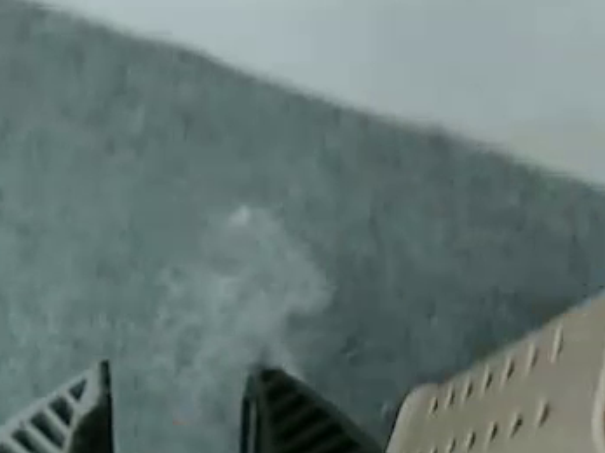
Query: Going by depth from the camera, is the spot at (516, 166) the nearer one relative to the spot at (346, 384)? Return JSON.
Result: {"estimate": false}
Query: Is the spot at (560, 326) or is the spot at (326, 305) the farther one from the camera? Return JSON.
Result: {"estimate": "spot at (326, 305)"}
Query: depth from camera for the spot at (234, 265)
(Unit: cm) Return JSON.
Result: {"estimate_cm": 42.4}
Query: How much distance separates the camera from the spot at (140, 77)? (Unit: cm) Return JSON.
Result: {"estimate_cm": 46.3}
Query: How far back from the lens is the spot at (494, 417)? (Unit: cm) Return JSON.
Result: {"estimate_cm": 32.1}
